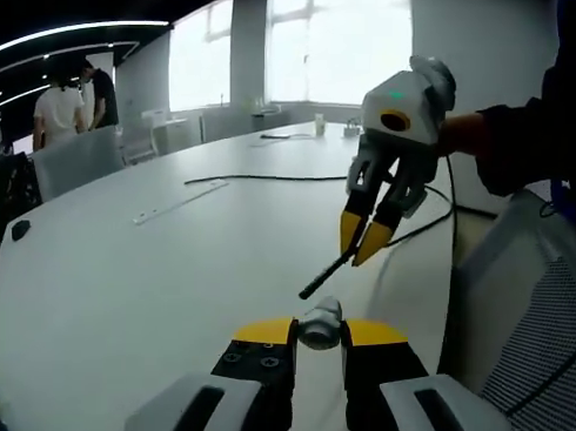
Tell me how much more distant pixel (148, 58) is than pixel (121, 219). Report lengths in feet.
11.2
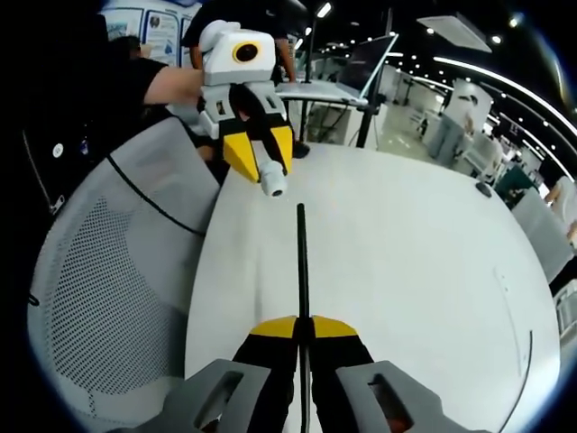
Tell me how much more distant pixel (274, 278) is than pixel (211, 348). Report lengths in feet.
0.2
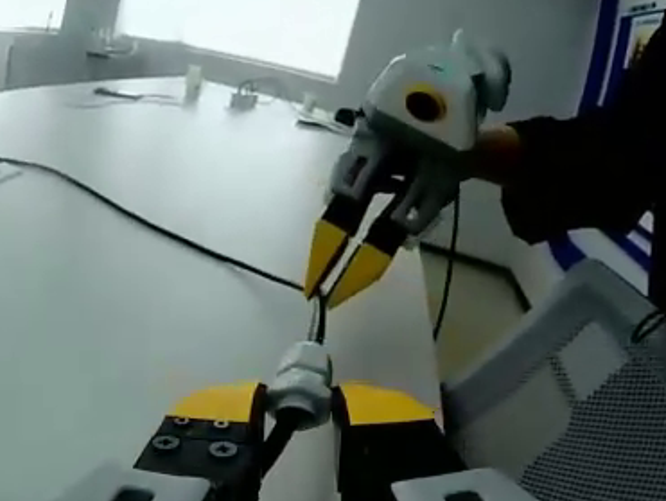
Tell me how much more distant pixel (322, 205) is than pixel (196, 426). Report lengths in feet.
1.8
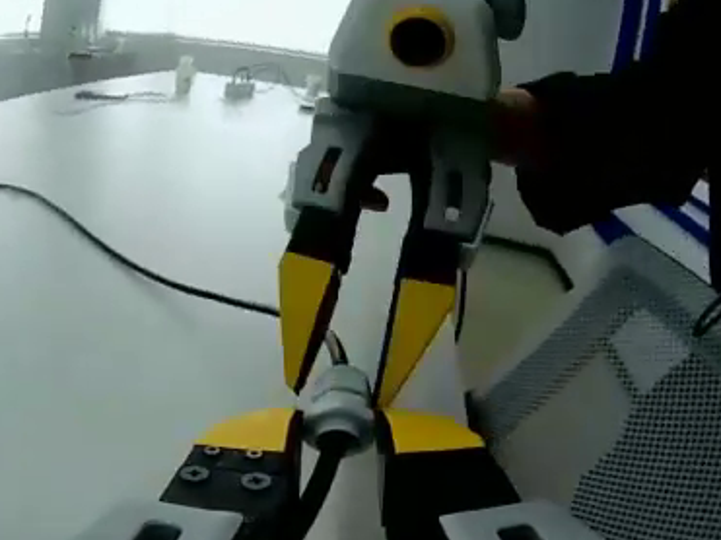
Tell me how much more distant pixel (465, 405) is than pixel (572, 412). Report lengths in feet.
0.2
